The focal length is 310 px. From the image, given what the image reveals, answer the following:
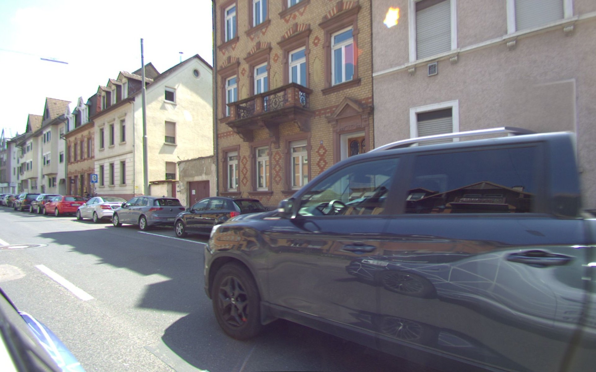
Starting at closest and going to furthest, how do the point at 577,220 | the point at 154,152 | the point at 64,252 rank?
the point at 577,220 → the point at 64,252 → the point at 154,152

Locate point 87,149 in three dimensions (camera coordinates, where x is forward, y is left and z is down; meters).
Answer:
(30.06, 19.99, -3.30)

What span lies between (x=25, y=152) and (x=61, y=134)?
1756 cm

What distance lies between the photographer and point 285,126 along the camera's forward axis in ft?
42.2

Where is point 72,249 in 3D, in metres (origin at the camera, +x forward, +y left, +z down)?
(8.38, 5.98, 1.70)

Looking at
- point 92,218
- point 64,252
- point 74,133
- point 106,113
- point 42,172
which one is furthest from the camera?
point 42,172

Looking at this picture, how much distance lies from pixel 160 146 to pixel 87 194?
9586mm

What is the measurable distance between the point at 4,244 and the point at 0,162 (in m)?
69.7

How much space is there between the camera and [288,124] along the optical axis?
1270 cm

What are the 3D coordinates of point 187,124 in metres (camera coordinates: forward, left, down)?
(26.41, 8.99, -5.04)

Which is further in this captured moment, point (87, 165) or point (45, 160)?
point (45, 160)

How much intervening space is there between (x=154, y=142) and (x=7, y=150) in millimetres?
53230

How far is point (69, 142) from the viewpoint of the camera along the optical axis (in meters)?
34.0

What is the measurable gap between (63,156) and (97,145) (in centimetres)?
1142

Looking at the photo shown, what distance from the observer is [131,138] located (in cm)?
2333

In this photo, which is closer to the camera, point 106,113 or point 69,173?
point 106,113

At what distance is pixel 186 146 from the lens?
2623 centimetres

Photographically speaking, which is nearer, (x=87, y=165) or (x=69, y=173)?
(x=87, y=165)

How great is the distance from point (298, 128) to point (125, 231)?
848 cm

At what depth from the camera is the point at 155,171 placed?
24.2m

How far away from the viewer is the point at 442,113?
8.96 meters

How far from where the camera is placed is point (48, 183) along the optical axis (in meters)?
40.5

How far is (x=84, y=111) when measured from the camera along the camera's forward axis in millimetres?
30416
